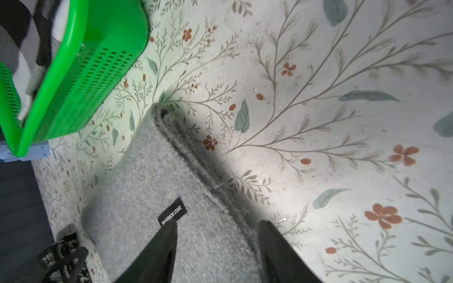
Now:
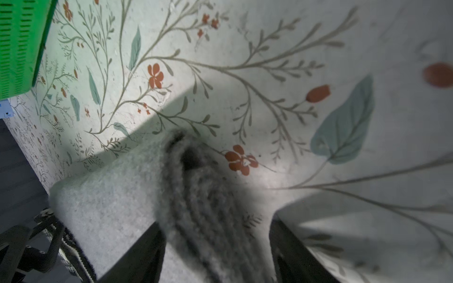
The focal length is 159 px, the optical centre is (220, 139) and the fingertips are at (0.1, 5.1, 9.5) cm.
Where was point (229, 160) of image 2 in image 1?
[205, 144]
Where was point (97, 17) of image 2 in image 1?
[142, 86]
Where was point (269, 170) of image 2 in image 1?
[222, 144]
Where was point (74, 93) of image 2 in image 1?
[116, 127]
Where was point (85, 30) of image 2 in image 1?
[134, 92]
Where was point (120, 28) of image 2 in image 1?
[154, 90]
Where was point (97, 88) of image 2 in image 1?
[134, 121]
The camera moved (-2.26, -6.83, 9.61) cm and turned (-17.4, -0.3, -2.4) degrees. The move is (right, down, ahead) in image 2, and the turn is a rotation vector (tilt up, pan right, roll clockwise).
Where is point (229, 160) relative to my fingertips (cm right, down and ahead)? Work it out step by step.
Same point in image 1: (205, 144)
Lens distortion: small
Without the rotation = (205, 144) rotated by (17.4, 0.3, 2.4) degrees = (206, 94)
Shift in y = 94 - 160 = -66 px
Pixels from centre = 94 - 139 = -45 px
Depth = (focal length * move down - pixels from centre * move ahead) / shift = (159 * (-6.83) - (-45) * 9.61) / (-66) = (-1085.97 - (-432.45)) / (-66) = -653.52 / (-66) = 9.9 cm
Right of the camera = (x - centre x) * depth / focal length = (229 - 220) * 9.9 / 159 = 0.6 cm
Down from the camera = (y - centre y) * depth / focal length = (160 - 139) * 9.9 / 159 = 1.3 cm
From the fingertips = (right, down, depth) - fingertips = (0.6, 1.3, 9.9) - (0.1, 5.1, 9.5) = (0.5, -3.8, 0.4) cm
Would the fingertips close on that exact spot? no
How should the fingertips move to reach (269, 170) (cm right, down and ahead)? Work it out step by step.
Same point in image 1: (222, 144)
Lens distortion: small
Without the rotation = (222, 144) rotated by (17.4, 0.3, 2.4) degrees = (224, 95)
Shift in y = 95 - 170 = -75 px
Pixels from centre = 95 - 139 = -44 px
Depth = (focal length * move down - pixels from centre * move ahead) / shift = (159 * (-6.83) - (-44) * 9.61) / (-75) = (-1085.97 - (-422.84)) / (-75) = -663.13 / (-75) = 8.8 cm
Right of the camera = (x - centre x) * depth / focal length = (269 - 220) * 8.8 / 159 = 2.7 cm
Down from the camera = (y - centre y) * depth / focal length = (170 - 139) * 8.8 / 159 = 1.7 cm
From the fingertips = (right, down, depth) - fingertips = (2.7, 1.7, 8.8) - (0.1, 5.1, 9.5) = (2.6, -3.4, -0.7) cm
Would the fingertips close on that exact spot? no
